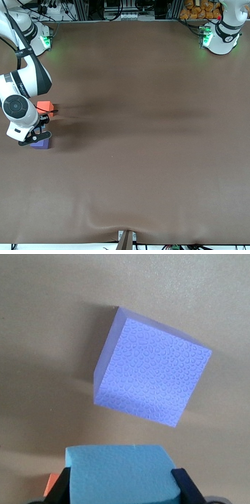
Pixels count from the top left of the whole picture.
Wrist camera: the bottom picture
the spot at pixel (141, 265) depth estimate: 20 centimeters
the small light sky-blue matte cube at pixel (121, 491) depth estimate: 13 centimeters
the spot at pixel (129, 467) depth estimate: 15 centimeters
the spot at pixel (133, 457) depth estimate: 16 centimeters
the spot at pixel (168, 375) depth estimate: 17 centimeters
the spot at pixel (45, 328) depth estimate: 21 centimeters
